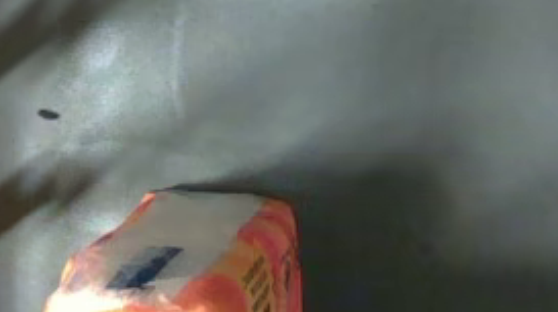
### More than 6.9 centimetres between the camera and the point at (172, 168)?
Yes.

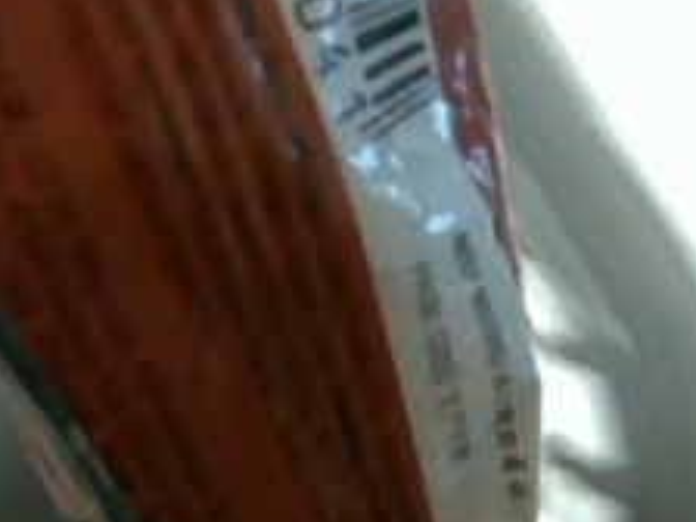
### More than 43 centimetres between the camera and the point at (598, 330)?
No.

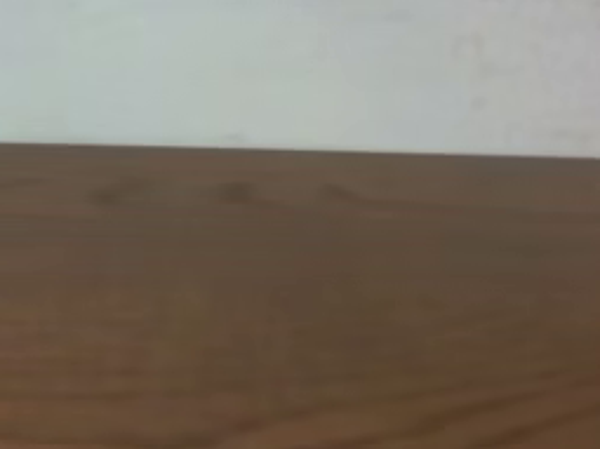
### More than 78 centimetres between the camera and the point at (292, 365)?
No.

